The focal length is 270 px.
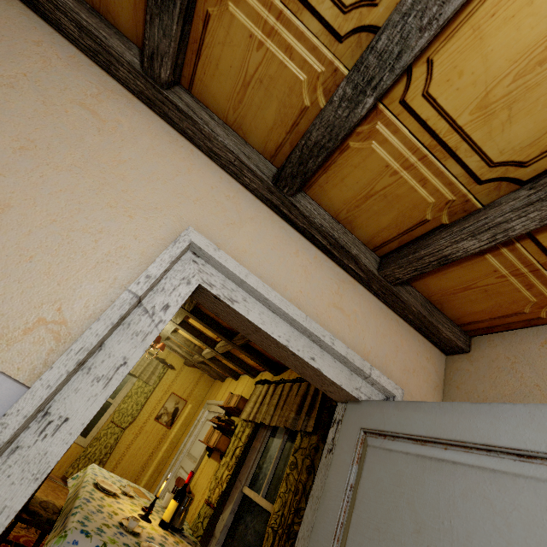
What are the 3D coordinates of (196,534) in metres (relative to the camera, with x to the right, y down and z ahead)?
(-0.81, 2.72, 2.85)

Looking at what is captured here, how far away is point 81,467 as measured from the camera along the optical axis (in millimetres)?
5078

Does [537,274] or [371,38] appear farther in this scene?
[537,274]

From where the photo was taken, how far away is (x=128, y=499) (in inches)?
109

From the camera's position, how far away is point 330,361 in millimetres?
1495

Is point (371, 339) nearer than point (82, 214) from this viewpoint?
No

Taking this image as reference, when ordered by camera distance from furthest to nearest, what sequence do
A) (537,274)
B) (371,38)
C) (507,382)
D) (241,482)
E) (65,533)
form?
(241,482), (65,533), (507,382), (537,274), (371,38)

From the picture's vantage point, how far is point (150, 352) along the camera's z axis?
6281mm

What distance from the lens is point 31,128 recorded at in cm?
121

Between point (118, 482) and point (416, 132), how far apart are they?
4.30 metres

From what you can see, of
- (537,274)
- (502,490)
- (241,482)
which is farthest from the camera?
(241,482)

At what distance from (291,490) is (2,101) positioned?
298 cm

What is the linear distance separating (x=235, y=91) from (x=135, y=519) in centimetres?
314

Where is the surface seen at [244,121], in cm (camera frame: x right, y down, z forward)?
(-16, -83, 149)

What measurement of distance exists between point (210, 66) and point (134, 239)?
0.94 metres

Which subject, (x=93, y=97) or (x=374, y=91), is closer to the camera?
(x=374, y=91)

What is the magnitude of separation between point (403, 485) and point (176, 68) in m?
2.12

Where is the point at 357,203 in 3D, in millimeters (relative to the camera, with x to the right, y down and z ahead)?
(477, -395, 1551)

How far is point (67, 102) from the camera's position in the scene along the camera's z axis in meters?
1.33

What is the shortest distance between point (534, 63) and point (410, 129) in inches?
15.5

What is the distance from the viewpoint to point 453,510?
34.3 inches

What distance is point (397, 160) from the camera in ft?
4.24

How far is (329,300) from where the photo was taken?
166 centimetres
